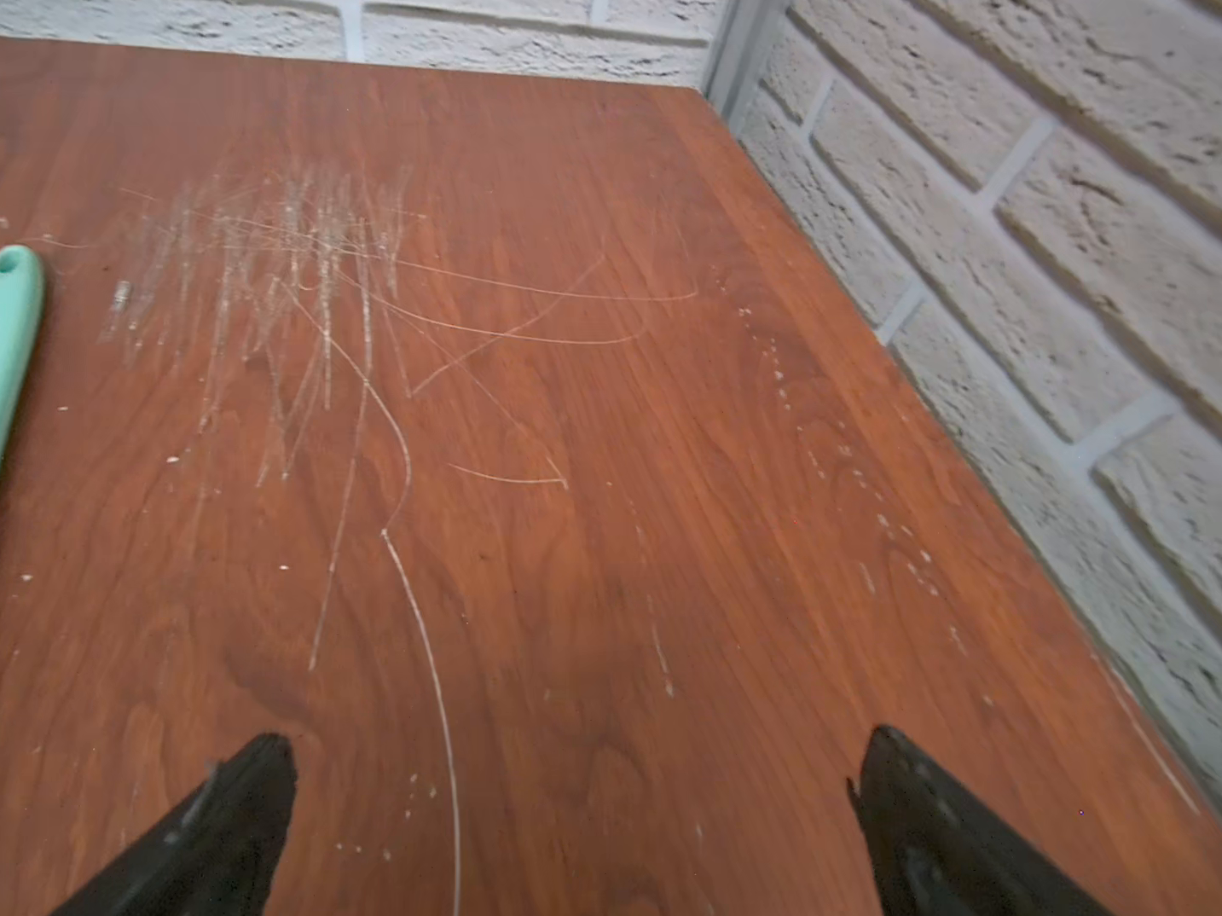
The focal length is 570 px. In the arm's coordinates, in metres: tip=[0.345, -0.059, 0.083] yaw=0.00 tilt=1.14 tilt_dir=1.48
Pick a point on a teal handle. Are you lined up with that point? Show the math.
Teal handle: pixel (6, 303)
Spot straight below the gripper: (526, 821)
Offset right in the picture ≈ -0.187 m
Offset up in the picture ≈ 0.131 m
Picture right, in the arm's axes = (cos(yaw), sin(yaw)) = (cos(0.00), sin(0.00)) = (1.000, 0.000)
Picture up, in the arm's axes = (-sin(yaw), cos(yaw)) = (0.000, 1.000)
Move = offset right × picture right + offset up × picture up = -0.187 × (1.000, 0.000) + 0.131 × (0.000, 1.000) = (-0.187, 0.131) m
Goal = tip + move = (0.345, -0.059) + (-0.187, 0.131) = (0.158, 0.072) m
Length of the move = √((-0.187)² + 0.131²) = 0.228 m
Lined up (within 0.02 m)? 0.228 ≥ 0.02, so no
